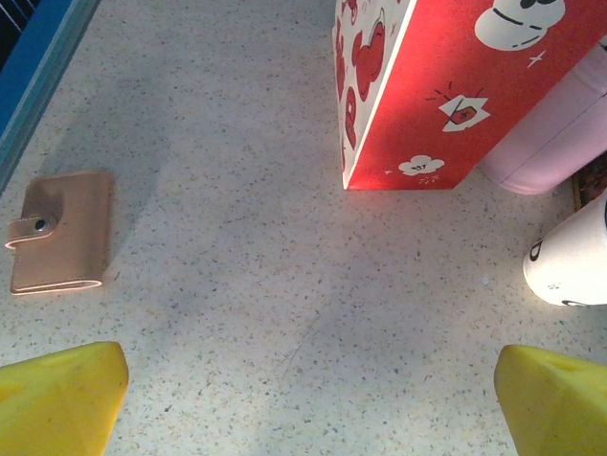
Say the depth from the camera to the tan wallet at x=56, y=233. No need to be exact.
31 centimeters
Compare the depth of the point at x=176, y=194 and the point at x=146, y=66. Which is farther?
the point at x=146, y=66
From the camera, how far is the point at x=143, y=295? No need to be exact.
32 centimeters
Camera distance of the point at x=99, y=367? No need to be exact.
8 centimeters
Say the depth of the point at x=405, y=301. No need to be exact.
33 centimeters
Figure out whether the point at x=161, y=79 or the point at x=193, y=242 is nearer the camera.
the point at x=193, y=242
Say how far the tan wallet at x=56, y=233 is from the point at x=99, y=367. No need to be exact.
28 centimeters
